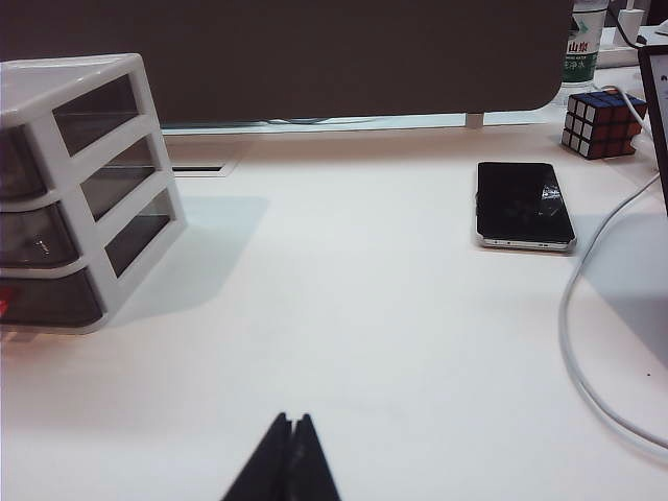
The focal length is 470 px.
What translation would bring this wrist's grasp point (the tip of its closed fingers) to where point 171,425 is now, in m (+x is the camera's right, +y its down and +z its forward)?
(-0.086, 0.062, 0.172)

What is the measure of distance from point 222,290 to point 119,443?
137 mm

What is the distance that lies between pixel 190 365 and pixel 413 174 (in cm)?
32.9

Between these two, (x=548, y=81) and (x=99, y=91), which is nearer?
(x=99, y=91)

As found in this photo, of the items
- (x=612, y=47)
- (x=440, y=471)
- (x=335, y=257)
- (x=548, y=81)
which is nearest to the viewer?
(x=440, y=471)

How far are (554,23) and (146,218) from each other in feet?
1.645

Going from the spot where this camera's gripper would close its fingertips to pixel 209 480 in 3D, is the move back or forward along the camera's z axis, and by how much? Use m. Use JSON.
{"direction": "forward", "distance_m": 0.143}

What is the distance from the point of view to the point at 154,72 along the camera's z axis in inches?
25.14

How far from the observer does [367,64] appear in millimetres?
597

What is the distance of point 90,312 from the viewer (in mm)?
334

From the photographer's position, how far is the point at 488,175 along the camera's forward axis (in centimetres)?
49.2

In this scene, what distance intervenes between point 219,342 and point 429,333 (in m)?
0.142

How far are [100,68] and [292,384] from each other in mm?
260

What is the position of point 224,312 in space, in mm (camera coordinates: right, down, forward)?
(-85, 47, 349)

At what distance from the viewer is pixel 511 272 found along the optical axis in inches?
14.45

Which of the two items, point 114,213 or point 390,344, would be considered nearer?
point 390,344

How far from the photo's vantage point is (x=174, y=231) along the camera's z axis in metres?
0.443

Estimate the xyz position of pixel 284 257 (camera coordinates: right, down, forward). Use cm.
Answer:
(-4.8, 0.7, 40.8)

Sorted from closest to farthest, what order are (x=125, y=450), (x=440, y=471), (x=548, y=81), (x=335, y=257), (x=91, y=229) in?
(x=440, y=471) < (x=125, y=450) < (x=91, y=229) < (x=335, y=257) < (x=548, y=81)

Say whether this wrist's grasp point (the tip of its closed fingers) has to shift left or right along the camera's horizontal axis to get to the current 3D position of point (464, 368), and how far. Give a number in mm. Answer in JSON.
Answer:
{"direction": "right", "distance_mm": 85}

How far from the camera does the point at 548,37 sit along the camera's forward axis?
564 mm

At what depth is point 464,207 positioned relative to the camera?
0.460 m

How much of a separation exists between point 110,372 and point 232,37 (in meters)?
0.452

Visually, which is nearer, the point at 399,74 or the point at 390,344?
the point at 390,344

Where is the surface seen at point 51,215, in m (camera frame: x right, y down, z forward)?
(-0.178, -0.021, 0.294)

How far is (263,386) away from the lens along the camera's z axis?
0.943 ft

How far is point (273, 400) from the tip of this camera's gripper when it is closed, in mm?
192
